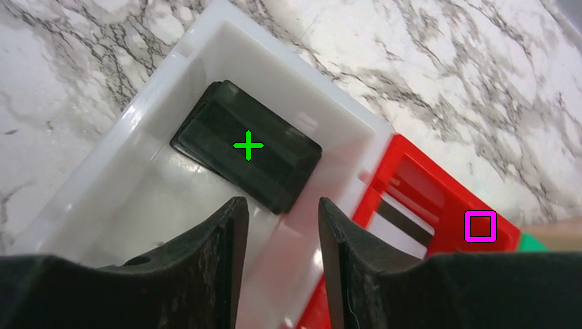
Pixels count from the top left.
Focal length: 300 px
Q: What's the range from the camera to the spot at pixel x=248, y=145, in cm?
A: 20.8
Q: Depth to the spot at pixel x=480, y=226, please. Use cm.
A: 19.8
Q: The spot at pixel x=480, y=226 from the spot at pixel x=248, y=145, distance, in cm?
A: 16.7
